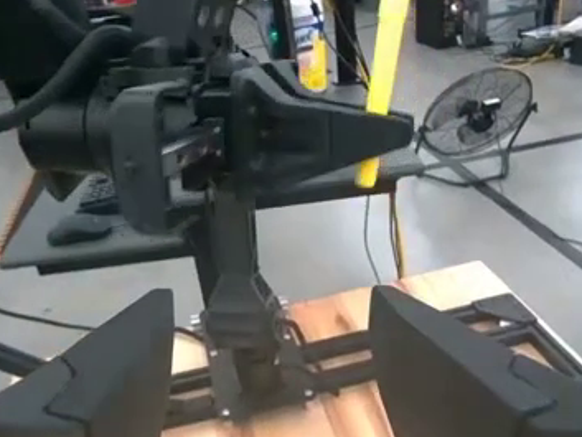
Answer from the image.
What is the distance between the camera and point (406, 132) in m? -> 0.25 m.
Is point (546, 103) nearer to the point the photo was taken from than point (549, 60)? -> Yes.
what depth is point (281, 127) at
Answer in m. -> 0.25 m.
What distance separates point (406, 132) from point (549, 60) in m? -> 5.02 m.
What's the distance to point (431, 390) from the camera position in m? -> 0.08 m.
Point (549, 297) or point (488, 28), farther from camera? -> Point (488, 28).
